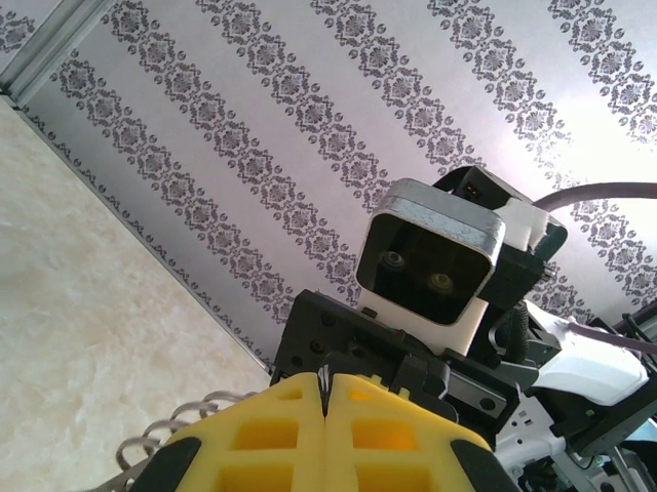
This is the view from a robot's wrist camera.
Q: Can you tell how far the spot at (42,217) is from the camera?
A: 0.505 m
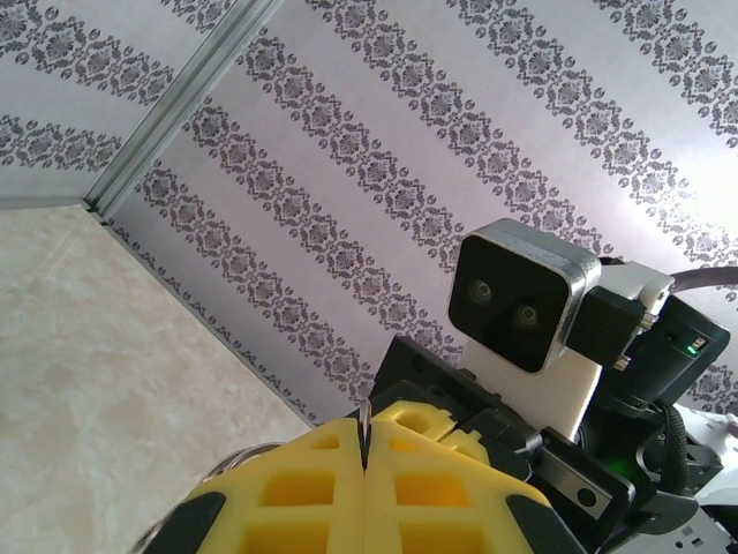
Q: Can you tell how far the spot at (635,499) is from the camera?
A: 0.232 m
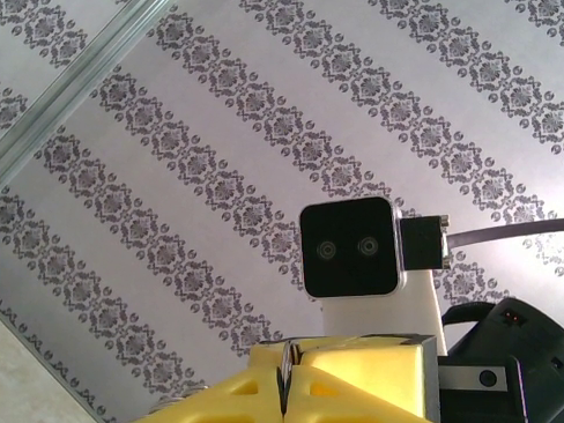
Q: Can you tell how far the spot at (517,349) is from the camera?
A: 0.223 m
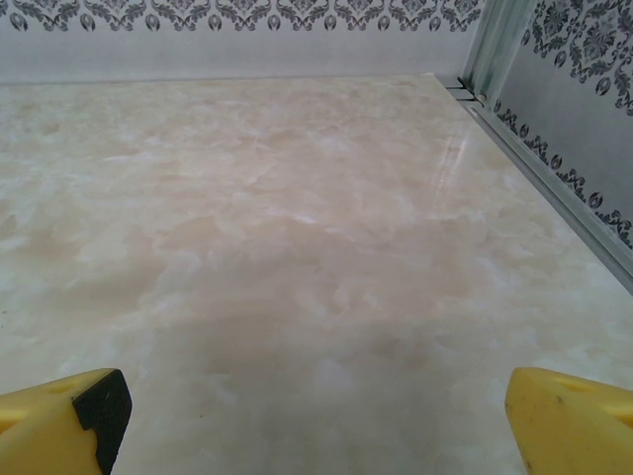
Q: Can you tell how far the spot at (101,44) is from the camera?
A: 0.384 m
